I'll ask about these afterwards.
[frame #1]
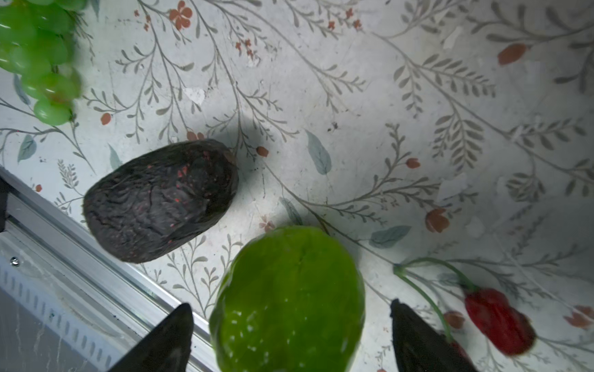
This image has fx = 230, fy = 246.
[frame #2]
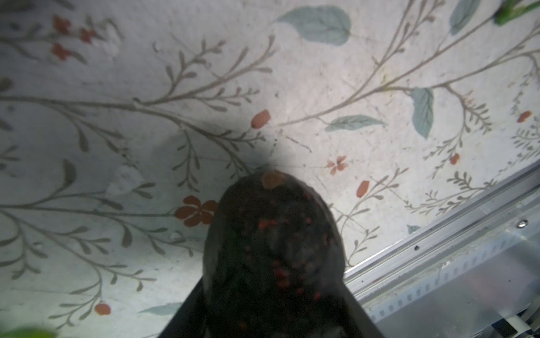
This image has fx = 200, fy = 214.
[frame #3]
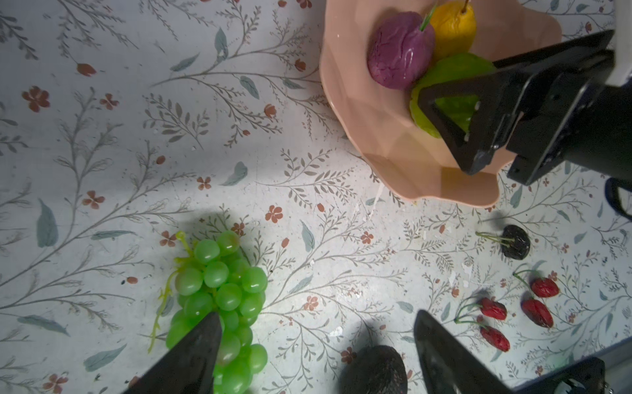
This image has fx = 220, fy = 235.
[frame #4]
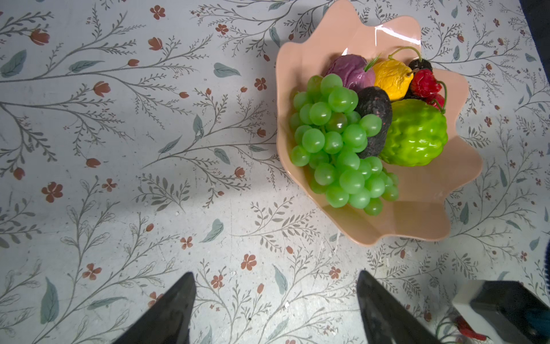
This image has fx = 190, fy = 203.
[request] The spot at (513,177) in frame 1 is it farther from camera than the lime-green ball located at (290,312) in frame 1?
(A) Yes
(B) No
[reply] (A) Yes
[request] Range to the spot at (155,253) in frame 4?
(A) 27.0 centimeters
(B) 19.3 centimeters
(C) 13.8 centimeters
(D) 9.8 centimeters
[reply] (B) 19.3 centimeters
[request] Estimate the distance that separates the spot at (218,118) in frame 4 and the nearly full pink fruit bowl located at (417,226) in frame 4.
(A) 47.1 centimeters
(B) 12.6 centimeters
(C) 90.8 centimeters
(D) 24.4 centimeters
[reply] (D) 24.4 centimeters
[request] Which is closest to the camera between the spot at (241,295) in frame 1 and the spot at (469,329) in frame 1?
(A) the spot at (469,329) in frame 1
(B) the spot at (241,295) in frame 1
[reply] (B) the spot at (241,295) in frame 1
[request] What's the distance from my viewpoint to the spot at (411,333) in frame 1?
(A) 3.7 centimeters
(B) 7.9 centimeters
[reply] (B) 7.9 centimeters
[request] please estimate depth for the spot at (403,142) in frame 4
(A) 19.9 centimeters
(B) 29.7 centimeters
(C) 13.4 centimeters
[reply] (A) 19.9 centimeters
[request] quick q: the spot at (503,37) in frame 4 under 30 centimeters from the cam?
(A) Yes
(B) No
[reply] (B) No
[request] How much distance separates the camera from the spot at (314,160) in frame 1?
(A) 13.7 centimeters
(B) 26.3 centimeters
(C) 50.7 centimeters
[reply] (A) 13.7 centimeters
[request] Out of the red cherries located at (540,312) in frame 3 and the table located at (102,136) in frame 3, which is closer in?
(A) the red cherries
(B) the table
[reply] (B) the table
